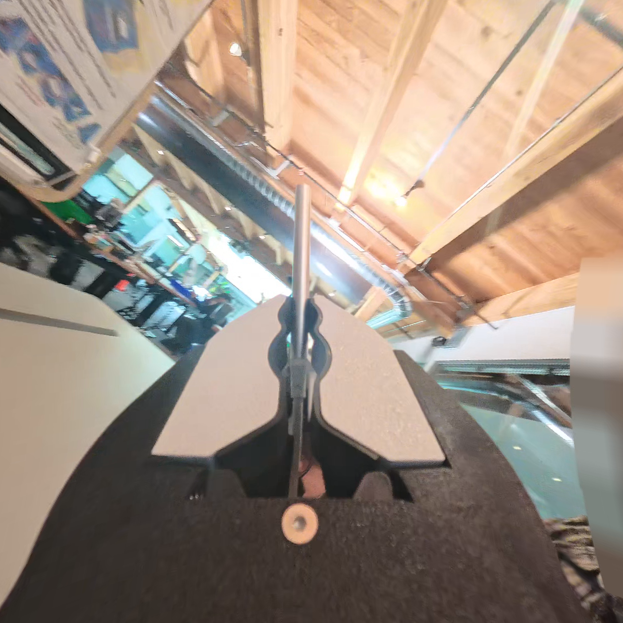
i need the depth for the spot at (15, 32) About 0.238 meters.
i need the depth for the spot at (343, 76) About 2.973 meters.
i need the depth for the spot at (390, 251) About 4.583 meters.
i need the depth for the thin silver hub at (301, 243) About 0.131 meters.
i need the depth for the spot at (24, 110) About 0.273 meters.
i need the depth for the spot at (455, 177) About 3.073 meters.
